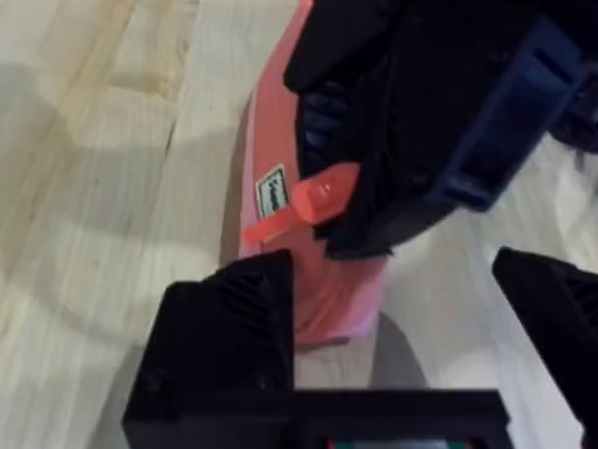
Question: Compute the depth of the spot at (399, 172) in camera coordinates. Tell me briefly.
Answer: The camera is 5.3 inches from the spot at (399, 172).

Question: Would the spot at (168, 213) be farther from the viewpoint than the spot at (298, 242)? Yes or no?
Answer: yes

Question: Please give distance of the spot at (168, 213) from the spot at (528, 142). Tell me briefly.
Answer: roughly 7.8 inches

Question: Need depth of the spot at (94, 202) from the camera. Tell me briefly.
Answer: Looks like 9.9 inches.

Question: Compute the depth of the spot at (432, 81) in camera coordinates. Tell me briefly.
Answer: It's roughly 4.9 inches from the lens.

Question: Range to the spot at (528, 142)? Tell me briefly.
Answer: 4.9 inches.

